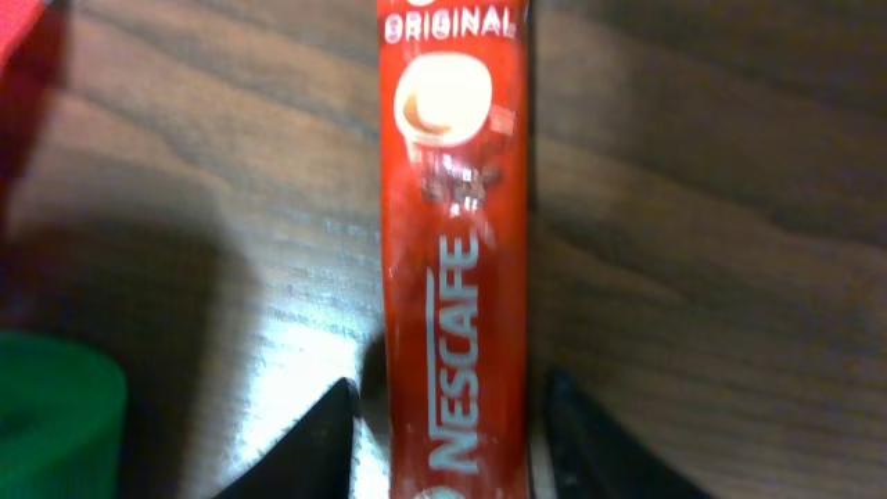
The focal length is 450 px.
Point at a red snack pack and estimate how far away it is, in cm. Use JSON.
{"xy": [451, 40], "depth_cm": 8.2}
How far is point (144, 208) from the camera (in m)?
0.103
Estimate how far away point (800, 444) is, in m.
0.094
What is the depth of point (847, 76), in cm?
8.9
